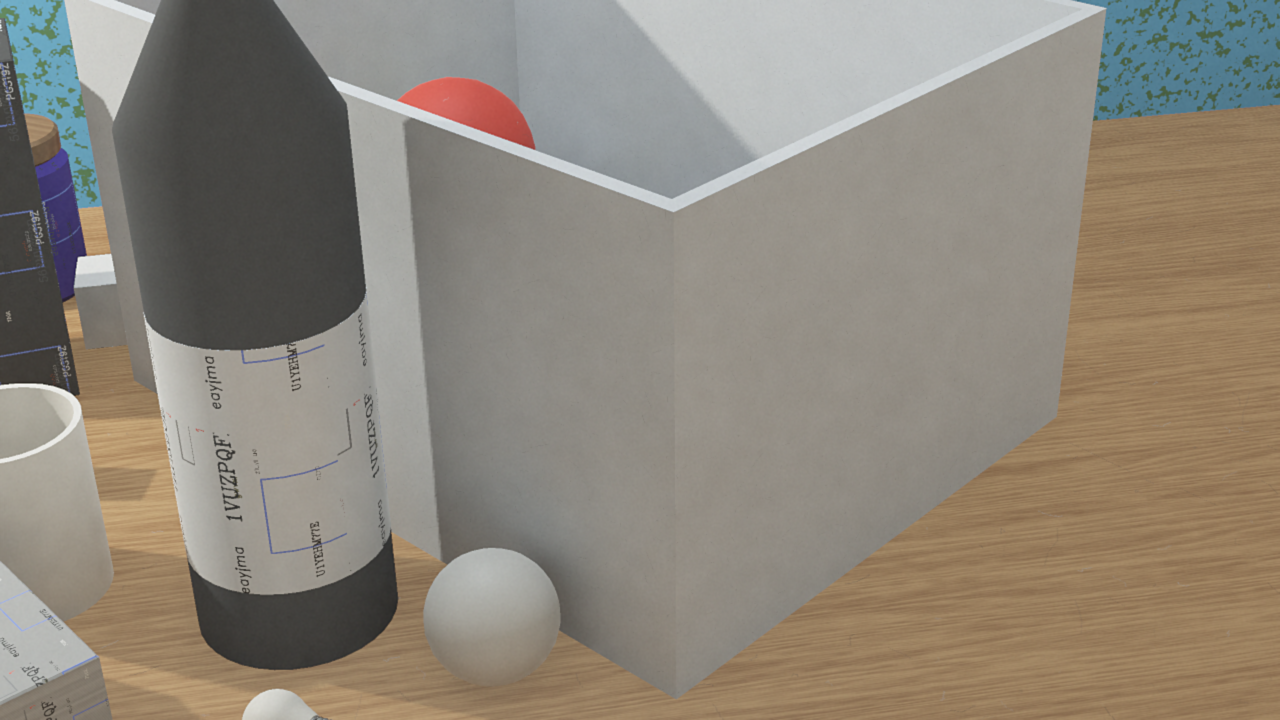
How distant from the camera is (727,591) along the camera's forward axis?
0.711m

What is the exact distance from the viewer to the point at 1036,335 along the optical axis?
0.850 metres

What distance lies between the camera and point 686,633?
0.698 metres

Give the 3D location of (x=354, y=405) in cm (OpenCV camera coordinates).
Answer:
(-11.5, 1.8, 69.2)

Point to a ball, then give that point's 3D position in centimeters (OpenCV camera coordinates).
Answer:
(491, 617), at (-5.9, 10.3, 68.5)

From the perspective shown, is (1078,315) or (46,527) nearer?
(46,527)

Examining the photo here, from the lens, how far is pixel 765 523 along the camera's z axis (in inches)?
28.18

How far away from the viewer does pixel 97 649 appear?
743 millimetres

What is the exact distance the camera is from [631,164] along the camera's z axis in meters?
1.040

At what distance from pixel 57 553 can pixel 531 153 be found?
0.283 m

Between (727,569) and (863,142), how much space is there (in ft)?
0.596

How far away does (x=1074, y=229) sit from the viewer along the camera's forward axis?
2.764ft

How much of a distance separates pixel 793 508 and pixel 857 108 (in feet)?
0.876

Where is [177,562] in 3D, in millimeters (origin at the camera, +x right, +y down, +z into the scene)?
(-215, 94, 798)

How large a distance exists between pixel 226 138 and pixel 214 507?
0.161m

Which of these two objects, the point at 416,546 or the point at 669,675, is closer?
the point at 669,675

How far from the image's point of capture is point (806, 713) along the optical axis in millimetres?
700

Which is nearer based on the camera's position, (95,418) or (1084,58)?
(1084,58)
